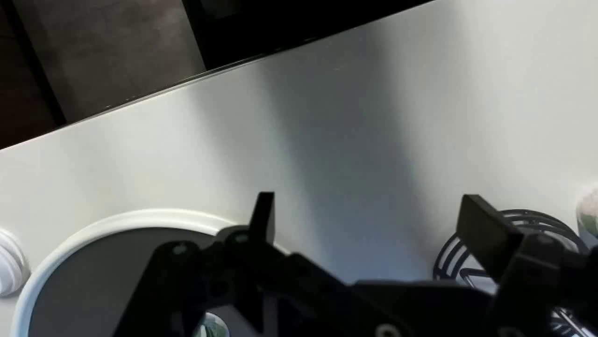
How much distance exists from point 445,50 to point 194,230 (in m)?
0.32

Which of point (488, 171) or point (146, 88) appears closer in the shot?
point (488, 171)

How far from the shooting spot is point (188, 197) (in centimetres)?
39.8

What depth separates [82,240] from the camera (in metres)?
0.40

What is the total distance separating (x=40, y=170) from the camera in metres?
0.41

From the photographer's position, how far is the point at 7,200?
0.42 metres

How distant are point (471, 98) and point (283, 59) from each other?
0.19 m

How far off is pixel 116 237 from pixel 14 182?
14.6 cm

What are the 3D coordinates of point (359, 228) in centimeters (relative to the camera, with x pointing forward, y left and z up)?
(38.6, -6.4, -6.6)

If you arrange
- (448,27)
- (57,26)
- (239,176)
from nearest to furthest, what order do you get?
(448,27)
(239,176)
(57,26)

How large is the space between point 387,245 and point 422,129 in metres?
0.13

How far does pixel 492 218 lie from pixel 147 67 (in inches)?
52.11

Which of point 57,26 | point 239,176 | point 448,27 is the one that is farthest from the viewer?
point 57,26

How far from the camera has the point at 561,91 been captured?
331 mm

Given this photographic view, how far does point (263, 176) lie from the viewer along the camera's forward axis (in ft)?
1.26

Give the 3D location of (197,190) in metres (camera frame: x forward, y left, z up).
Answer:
(0.395, 0.120, -0.024)

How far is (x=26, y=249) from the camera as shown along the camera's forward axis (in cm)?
43.7

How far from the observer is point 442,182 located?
0.36 meters

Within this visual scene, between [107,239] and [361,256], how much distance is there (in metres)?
0.30

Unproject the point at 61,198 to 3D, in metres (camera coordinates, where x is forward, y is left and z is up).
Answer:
(0.416, 0.292, -0.035)

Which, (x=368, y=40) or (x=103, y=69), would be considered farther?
(x=103, y=69)

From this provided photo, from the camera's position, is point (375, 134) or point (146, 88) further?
point (146, 88)

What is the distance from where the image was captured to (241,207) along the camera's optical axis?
0.39 metres
